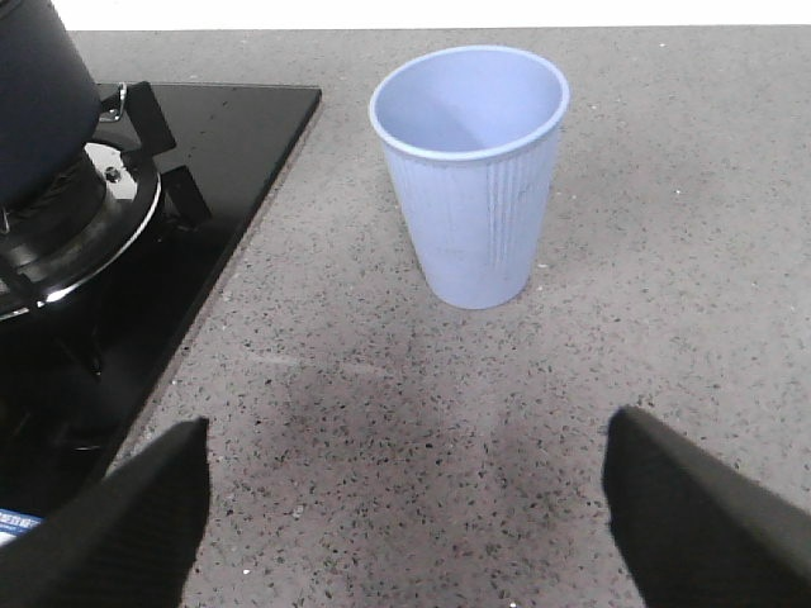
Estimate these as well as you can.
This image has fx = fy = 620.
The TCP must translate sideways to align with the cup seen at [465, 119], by 29 mm right.
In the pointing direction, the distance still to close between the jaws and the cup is 214 mm.
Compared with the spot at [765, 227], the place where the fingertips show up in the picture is lower.
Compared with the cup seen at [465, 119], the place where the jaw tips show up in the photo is lower.
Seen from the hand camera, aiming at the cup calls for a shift up.
